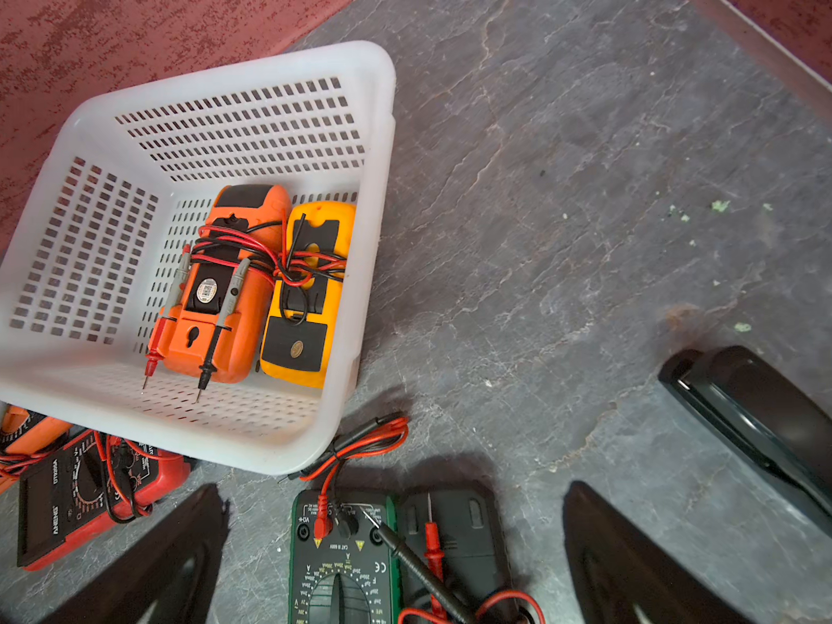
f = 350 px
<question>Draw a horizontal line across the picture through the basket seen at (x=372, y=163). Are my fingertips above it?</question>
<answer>no</answer>
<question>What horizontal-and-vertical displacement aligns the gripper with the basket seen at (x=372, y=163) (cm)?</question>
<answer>1.1 cm left / 6.6 cm up</answer>
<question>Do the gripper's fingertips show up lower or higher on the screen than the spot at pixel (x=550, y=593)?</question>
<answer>higher</answer>
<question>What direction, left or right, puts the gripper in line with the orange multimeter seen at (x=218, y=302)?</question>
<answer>left</answer>
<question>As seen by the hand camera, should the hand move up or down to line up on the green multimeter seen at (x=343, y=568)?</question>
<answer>down</answer>
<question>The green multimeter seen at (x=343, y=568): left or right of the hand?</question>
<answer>left</answer>
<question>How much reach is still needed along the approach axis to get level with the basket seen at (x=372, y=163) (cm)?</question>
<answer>15.8 cm</answer>
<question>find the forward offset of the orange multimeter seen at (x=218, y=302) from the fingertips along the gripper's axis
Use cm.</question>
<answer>19.7 cm</answer>
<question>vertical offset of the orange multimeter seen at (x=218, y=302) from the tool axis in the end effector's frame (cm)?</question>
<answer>3.9 cm down</answer>
